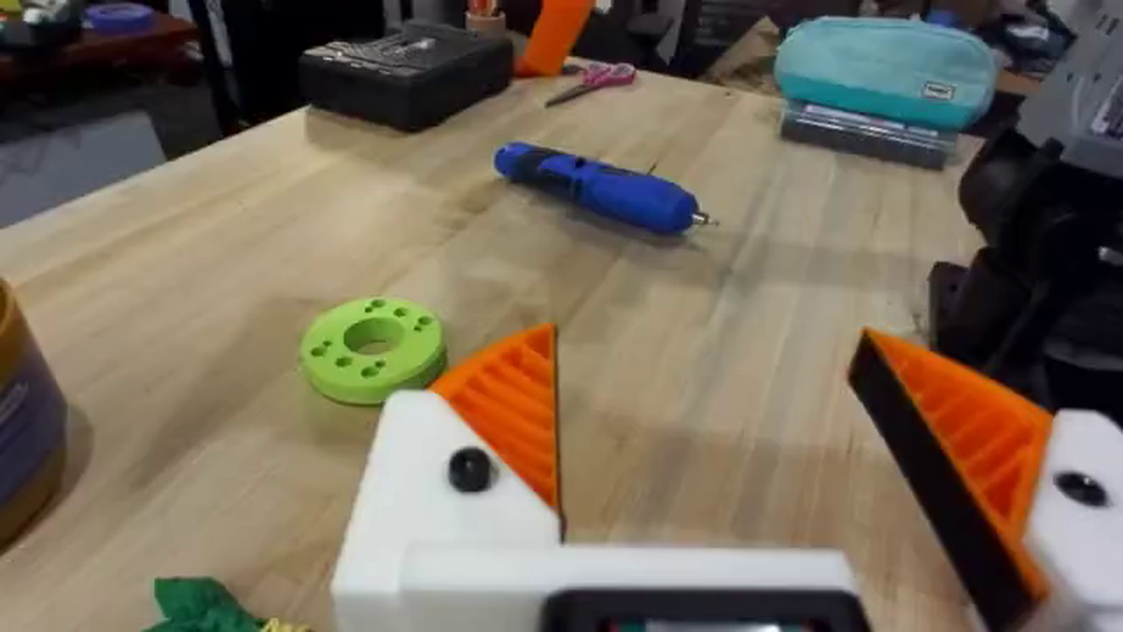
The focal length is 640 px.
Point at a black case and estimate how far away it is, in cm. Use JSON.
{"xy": [399, 79], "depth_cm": 69.3}
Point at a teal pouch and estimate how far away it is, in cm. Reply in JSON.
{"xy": [906, 71], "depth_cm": 71.2}
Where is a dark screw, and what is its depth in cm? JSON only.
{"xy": [469, 464], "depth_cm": 12.9}
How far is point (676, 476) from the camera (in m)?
0.358
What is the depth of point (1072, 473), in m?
0.154
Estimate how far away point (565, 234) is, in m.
0.564
